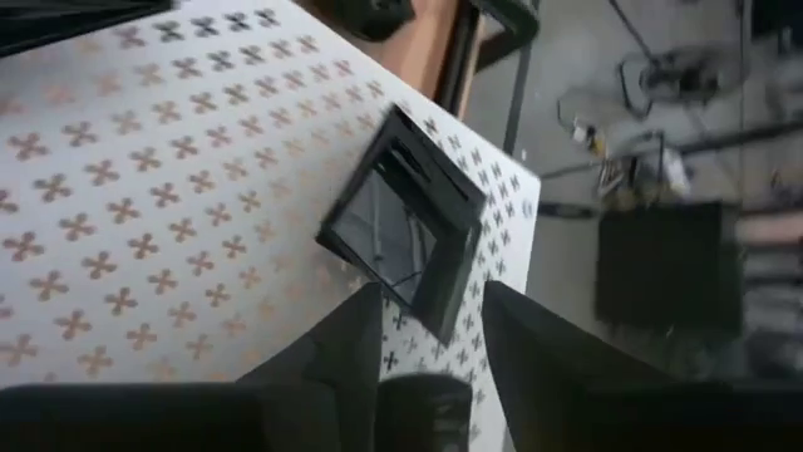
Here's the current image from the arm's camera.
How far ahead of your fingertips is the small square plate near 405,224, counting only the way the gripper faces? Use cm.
approx. 5.0 cm
